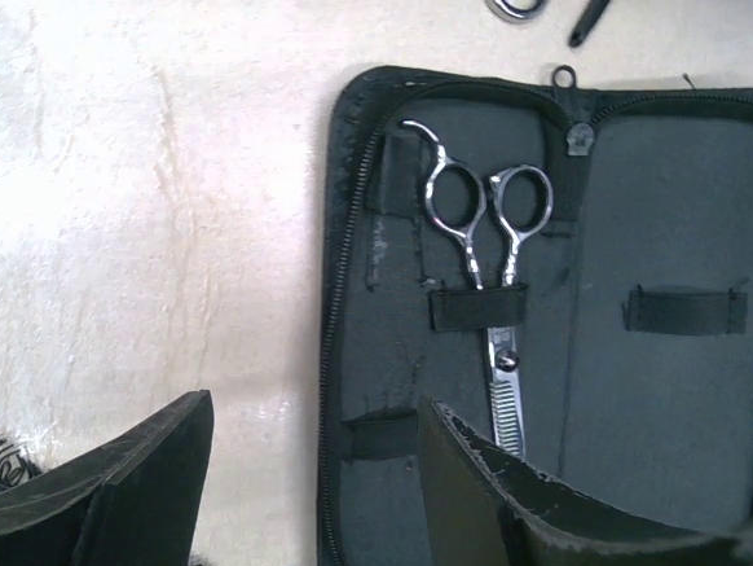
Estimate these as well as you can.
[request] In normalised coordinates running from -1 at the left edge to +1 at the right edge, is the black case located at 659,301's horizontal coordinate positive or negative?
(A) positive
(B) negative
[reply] A
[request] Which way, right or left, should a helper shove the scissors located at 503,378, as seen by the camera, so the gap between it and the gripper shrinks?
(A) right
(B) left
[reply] B
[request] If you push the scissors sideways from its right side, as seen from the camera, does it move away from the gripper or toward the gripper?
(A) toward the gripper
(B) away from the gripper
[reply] A
